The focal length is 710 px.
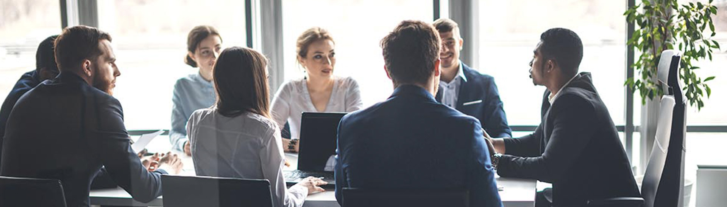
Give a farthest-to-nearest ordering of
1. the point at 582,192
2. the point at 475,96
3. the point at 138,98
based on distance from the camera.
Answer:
1. the point at 138,98
2. the point at 475,96
3. the point at 582,192

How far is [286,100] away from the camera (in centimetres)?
351

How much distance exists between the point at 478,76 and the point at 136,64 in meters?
2.01

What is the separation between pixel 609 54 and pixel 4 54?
125 inches

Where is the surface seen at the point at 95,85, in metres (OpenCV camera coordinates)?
(-0.86, -0.06, 2.29)

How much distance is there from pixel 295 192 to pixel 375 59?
87.2 inches

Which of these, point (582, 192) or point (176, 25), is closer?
point (582, 192)

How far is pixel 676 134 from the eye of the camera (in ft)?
6.05

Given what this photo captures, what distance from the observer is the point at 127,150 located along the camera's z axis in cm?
221

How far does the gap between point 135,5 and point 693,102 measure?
318 cm

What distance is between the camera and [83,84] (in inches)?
88.3

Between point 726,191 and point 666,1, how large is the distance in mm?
1148

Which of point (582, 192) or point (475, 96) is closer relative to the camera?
point (582, 192)

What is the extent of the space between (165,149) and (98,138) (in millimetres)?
932

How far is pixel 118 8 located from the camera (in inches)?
167

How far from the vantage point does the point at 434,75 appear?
184cm

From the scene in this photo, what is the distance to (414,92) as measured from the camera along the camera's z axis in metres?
1.76

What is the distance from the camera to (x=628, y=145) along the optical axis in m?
4.20

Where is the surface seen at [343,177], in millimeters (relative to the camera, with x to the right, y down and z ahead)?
(-51, 194, 1856)

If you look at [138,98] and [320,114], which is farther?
[138,98]

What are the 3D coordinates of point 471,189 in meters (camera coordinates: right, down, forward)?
(0.27, 0.21, 1.76)

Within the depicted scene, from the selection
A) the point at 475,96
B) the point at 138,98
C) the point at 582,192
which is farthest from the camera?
the point at 138,98

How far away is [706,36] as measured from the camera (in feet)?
12.9
